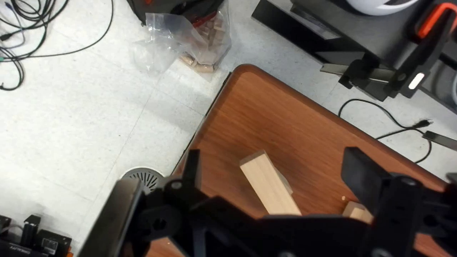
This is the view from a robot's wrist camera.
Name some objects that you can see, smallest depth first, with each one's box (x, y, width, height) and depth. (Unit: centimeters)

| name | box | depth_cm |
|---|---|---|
| wooden block | [240, 150, 61, 65] | 27.2 |
| clear plastic bag | [132, 1, 100, 73] | 96.3 |
| wooden block | [213, 19, 12, 12] | 97.4 |
| wooden block | [208, 30, 9, 17] | 98.2 |
| wooden block | [215, 30, 10, 11] | 98.4 |
| wooden block | [199, 50, 19, 15] | 99.6 |
| wooden block | [180, 54, 17, 13] | 102.3 |
| black cable | [0, 0, 114, 91] | 102.4 |
| black cable | [338, 99, 94, 64] | 110.7 |
| round metal vent | [122, 167, 42, 28] | 120.7 |

